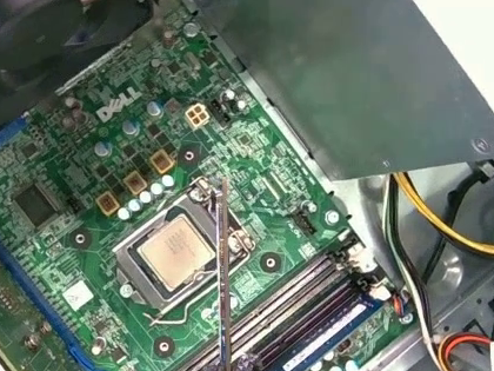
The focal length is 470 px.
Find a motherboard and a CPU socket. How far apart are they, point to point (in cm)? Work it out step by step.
Motherboard: pixel (48, 249), depth ≈ 25.4 cm
CPU socket: pixel (168, 257), depth ≈ 25.2 cm
Offset in the image plane ≈ 6.6 cm
Depth offset = 25.4 - 25.2 = 0.2 cm
Total distance = sqrt(offset in the image plane^2 + depth offset^2) = sqrt(6.6^2 + 0.2^2) = 6.6 cm
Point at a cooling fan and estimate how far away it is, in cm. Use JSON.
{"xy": [11, 21], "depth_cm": 14.3}
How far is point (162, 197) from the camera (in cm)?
25.5
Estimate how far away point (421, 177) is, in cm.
28.1
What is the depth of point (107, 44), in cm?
20.6
